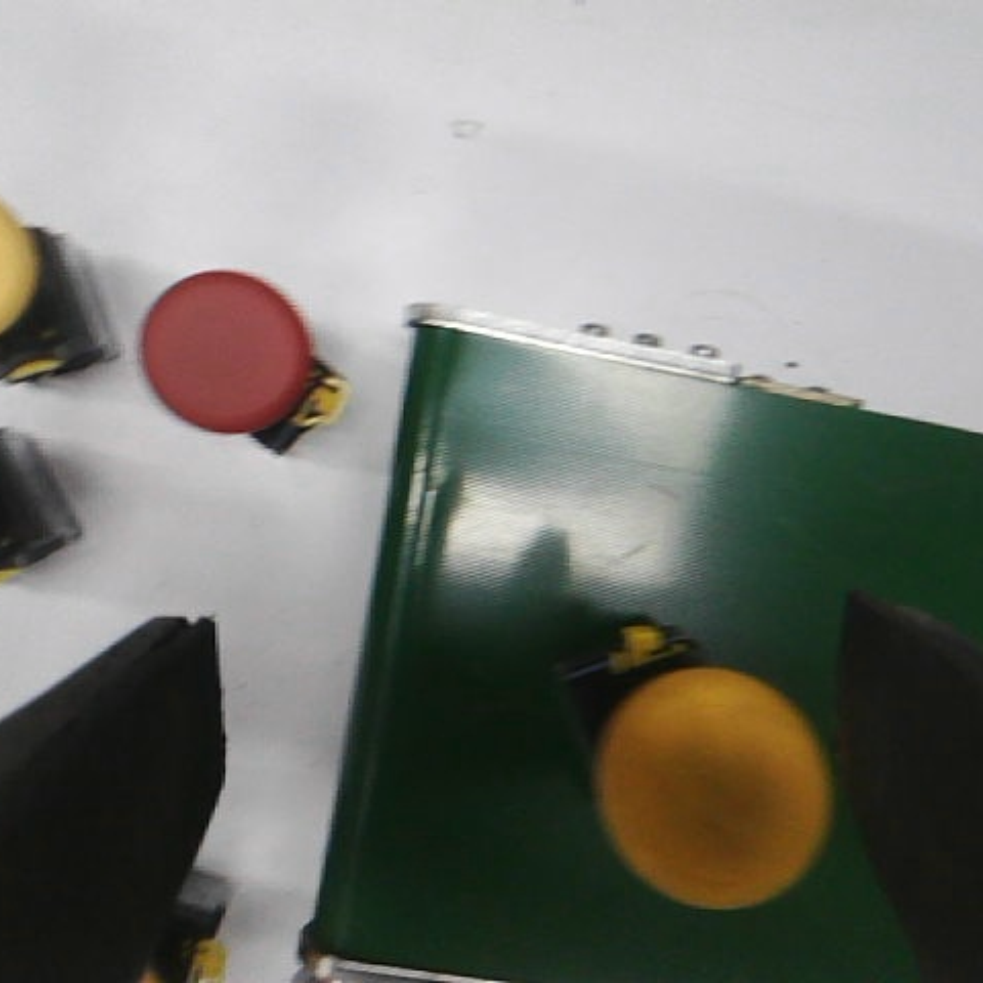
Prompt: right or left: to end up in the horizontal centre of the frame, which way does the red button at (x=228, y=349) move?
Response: right

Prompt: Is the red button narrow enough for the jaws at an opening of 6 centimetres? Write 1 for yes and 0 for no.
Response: 1

